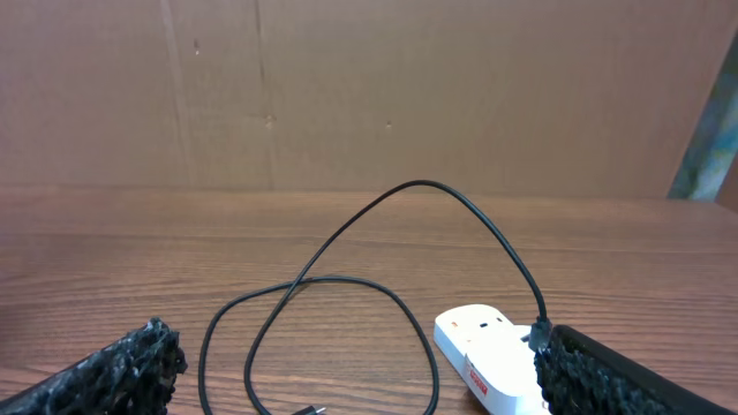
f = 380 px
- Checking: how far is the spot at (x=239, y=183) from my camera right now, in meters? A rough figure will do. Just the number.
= 0.65
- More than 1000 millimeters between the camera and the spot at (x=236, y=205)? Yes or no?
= no
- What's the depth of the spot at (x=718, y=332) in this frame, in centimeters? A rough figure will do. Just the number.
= 35
